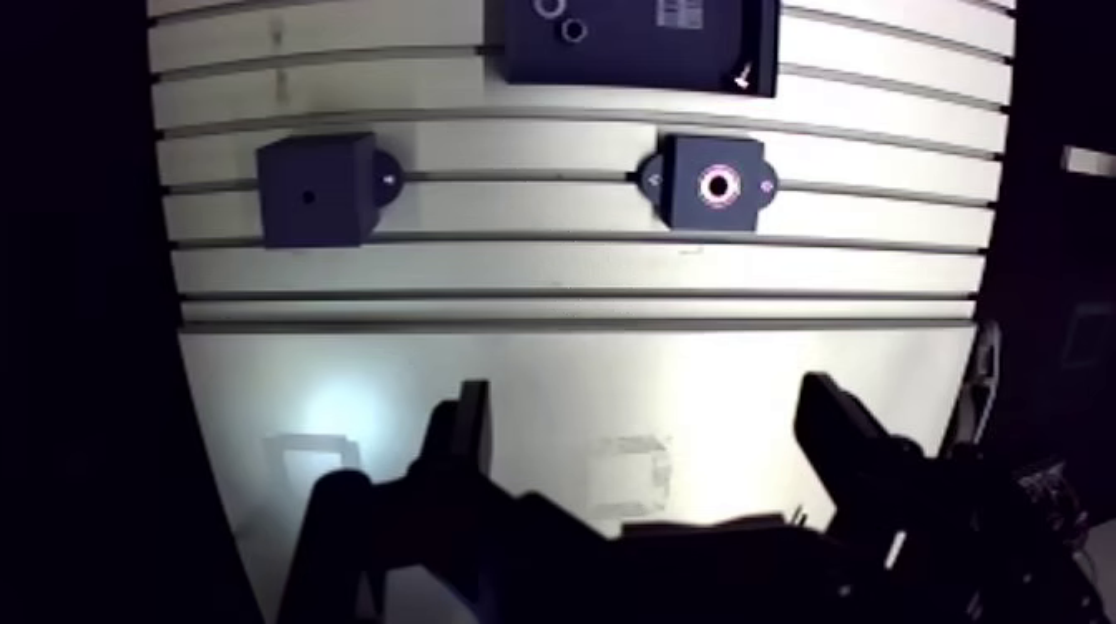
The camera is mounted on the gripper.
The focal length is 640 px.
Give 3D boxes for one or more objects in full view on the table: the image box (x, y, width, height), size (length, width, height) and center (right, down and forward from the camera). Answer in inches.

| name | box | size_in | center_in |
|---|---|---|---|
| black box with ring | [639, 136, 140, 96] | [4.6, 2.8, 1.0] | [5.0, -4.1, 19.6] |

